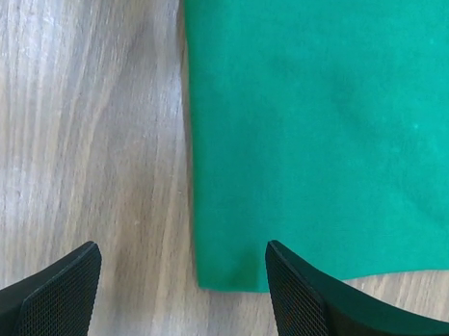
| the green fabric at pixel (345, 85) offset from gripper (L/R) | right 3.1 inches |
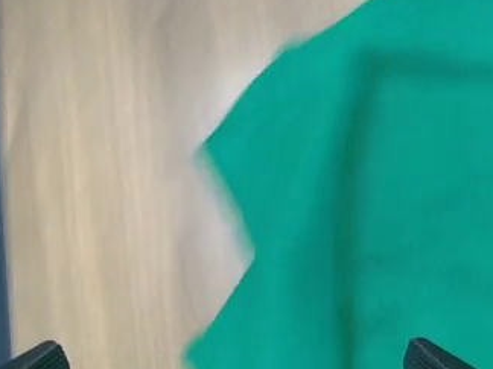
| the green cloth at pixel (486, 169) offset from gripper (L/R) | right 4.0 inches |
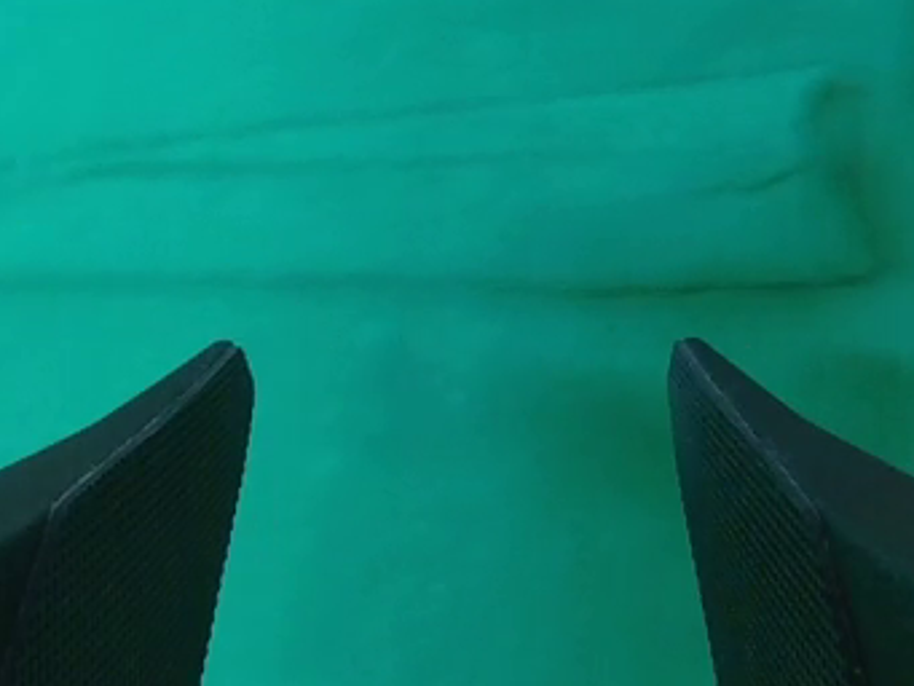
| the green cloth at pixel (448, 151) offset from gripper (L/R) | left 0.1 inches |
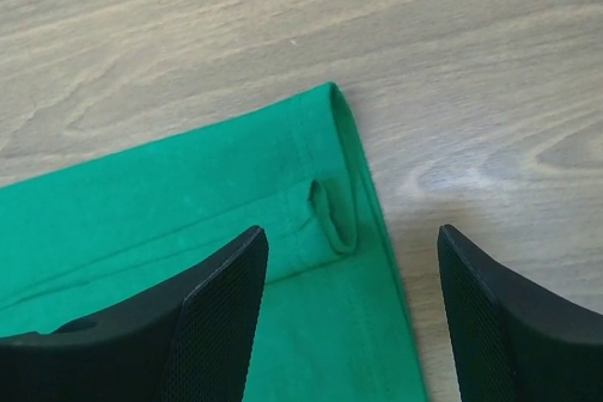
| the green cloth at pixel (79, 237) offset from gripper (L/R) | left 5.0 inches |
